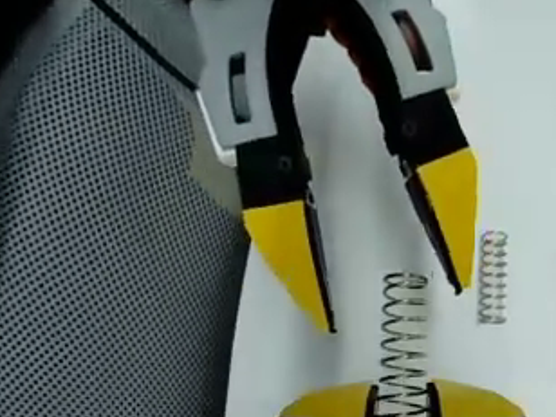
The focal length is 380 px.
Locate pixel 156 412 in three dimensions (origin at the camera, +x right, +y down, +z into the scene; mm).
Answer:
(-86, 124, 211)

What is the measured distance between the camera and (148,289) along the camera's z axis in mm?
218

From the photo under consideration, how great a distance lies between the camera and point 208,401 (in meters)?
0.243

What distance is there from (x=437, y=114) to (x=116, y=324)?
7.65 inches

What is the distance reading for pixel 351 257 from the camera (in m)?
0.221

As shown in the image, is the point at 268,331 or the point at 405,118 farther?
the point at 268,331

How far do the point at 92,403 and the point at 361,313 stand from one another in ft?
0.552

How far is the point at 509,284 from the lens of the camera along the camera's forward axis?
183 mm

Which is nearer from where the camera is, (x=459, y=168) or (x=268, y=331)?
(x=459, y=168)

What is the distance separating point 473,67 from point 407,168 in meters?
0.194

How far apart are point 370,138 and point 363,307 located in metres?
0.115

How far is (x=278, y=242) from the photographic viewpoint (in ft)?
0.417

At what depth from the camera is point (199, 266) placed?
249 mm

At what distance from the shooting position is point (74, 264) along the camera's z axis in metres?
0.183

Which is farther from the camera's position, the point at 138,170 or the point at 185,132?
the point at 185,132

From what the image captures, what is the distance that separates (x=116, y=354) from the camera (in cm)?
19.7

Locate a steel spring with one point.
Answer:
(403, 333)

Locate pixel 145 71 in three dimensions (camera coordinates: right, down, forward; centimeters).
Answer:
(-8.4, -8.0, 21.2)
